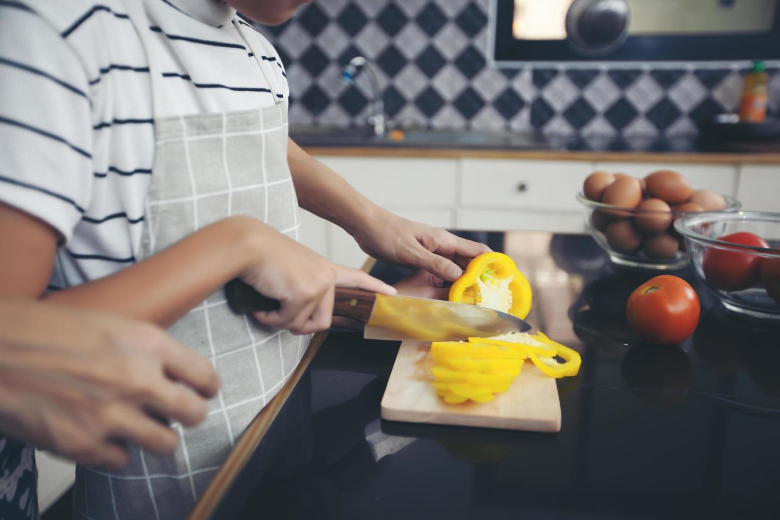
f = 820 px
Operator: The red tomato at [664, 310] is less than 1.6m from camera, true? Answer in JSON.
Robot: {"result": true}
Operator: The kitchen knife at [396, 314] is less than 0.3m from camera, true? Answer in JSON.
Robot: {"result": false}
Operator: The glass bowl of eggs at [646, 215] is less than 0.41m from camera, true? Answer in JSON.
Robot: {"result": false}
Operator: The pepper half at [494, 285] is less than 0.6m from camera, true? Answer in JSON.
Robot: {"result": false}
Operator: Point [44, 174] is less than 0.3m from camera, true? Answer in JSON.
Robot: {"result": false}
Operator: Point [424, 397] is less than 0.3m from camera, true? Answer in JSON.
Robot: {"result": false}
